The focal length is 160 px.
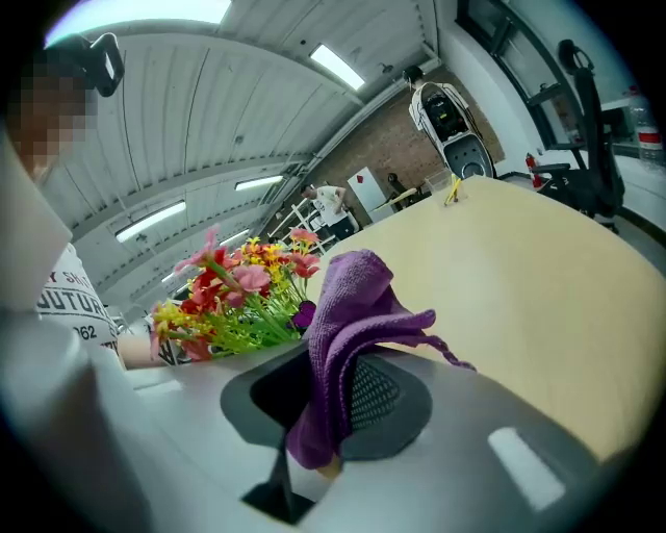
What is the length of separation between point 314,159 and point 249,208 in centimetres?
252.5

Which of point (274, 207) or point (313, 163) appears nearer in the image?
point (313, 163)

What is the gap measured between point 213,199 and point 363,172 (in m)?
3.441

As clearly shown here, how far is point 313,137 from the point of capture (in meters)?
3.223

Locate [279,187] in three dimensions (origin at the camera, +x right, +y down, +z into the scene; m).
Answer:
(-1.457, -2.250, 4.300)

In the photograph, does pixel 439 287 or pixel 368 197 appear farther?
pixel 368 197

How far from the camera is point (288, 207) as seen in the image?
4.980 m

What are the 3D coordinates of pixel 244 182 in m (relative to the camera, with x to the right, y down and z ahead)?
(-1.692, -1.623, 2.731)

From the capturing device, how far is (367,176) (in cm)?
300.1

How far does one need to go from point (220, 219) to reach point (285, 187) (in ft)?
7.039

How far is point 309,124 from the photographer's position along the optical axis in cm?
264.6

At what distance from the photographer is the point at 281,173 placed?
3960 millimetres

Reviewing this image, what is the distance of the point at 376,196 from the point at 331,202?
1432 millimetres

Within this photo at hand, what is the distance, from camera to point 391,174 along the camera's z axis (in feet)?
8.849

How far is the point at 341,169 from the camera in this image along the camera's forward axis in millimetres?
3793

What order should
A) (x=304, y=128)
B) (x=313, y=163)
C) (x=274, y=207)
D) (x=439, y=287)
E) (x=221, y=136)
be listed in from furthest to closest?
(x=274, y=207) > (x=313, y=163) > (x=304, y=128) > (x=221, y=136) > (x=439, y=287)

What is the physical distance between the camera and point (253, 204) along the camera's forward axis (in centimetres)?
460.6

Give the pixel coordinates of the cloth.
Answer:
[349, 313]
